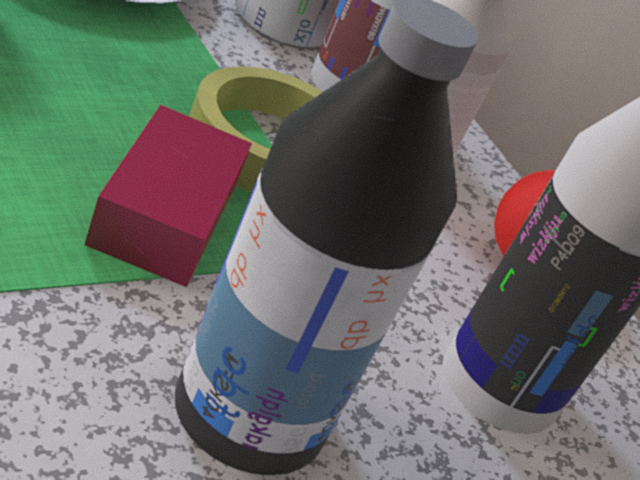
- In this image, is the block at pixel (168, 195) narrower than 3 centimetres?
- nope
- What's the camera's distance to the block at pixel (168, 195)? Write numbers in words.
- fifty centimetres
